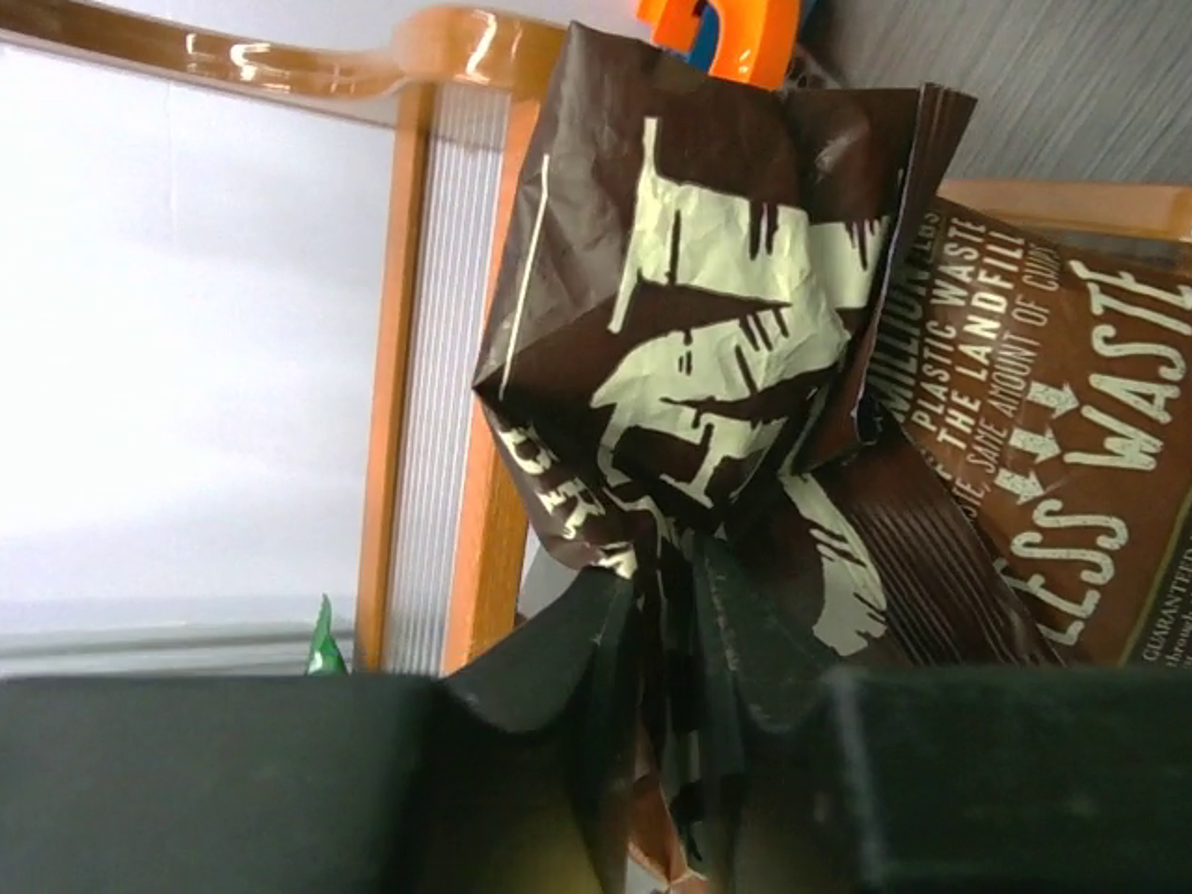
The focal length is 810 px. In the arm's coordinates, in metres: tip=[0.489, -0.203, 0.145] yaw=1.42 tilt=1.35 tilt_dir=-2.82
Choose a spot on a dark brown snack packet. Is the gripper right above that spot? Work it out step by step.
Dark brown snack packet: pixel (1170, 427)
Spot straight below the gripper: (1100, 560)
Error right in the image ~ 0.059 m
Error up in the image ~ 0.018 m
Image right, in the arm's axes = (cos(yaw), sin(yaw)) = (cos(1.42), sin(1.42)) = (0.150, 0.989)
Image up, in the arm's axes = (-sin(yaw), cos(yaw)) = (-0.989, 0.150)
Move = error right * image right + error up * image up = 0.059 * (0.150, 0.989) + 0.018 * (-0.989, 0.150) = (-0.009, 0.061) m
New position = tip + move = (0.489, -0.203) + (-0.009, 0.061) = (0.480, -0.142) m
Length of the move = sqrt((-0.009)**2 + 0.061**2) = 0.062 m
Lined up (within 0.02 m)? 0.062 >= 0.02, so no
